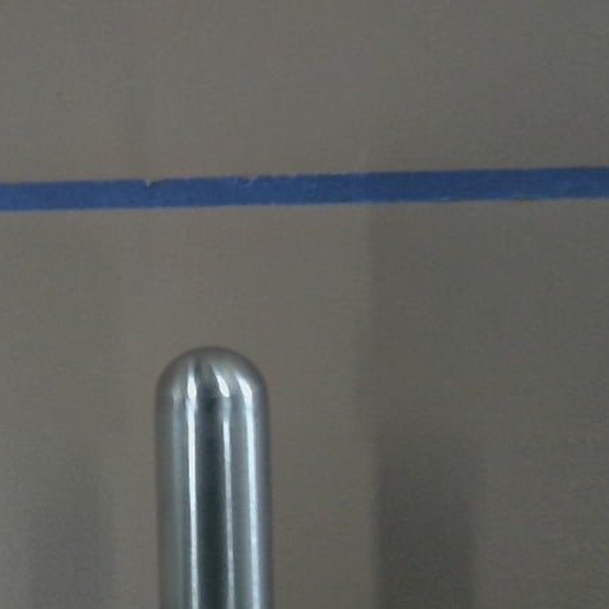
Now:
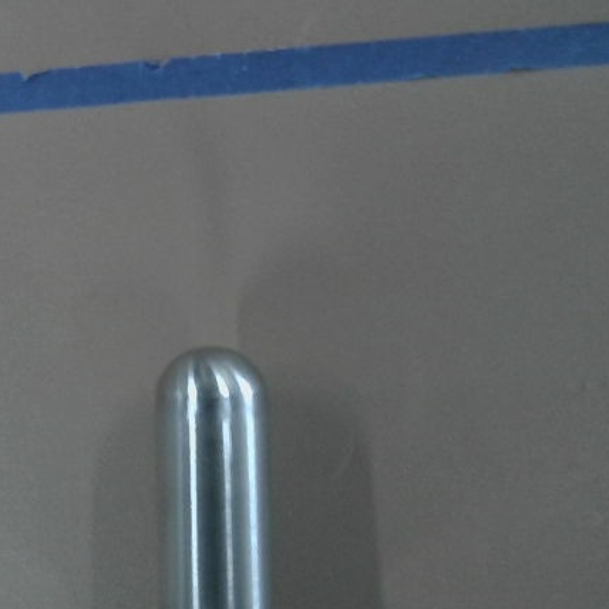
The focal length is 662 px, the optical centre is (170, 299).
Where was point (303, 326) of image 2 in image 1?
[349, 382]
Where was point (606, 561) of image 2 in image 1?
[582, 583]
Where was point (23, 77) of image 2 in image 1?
[146, 183]
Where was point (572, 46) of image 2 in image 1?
[564, 183]
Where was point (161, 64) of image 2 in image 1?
[250, 180]
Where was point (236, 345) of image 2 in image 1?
[296, 394]
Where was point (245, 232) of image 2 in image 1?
[307, 308]
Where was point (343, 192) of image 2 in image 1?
[385, 283]
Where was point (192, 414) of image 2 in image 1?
moved
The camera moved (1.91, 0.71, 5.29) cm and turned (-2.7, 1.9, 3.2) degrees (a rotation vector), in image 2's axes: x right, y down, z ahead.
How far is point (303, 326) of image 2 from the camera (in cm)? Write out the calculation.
In image 1: (349, 382)
Lens distortion: small
With the camera's turn undone = (349, 382) rotated by (2.7, -1.9, -3.2) degrees = (328, 341)
Disparity in x = 328 - 303 = 25 px
Pixels from centre = 328 - 170 = 158 px
Depth = (focal length · move right - pixels from centre · move ahead) / disparity = (662 · 1.91 - 158 · 5.29) / 25 = (1264.42 - 835.82) / 25 = 428.6 / 25 = 17.1 cm
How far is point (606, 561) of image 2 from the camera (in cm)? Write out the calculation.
In image 1: (582, 583)
Lens distortion: small
With the camera's turn undone = (582, 583) rotated by (2.7, -1.9, -3.2) degrees = (559, 520)
Disparity in x = 559 - 606 = -47 px
Pixels from centre = 559 - 170 = 389 px
Depth = (focal length · move right - pixels from centre · move ahead) / disparity = (662 · 1.91 - 389 · 5.29) / (-47) = (1264.42 - 2057.81) / (-47) = -793.39 / (-47) = 16.9 cm
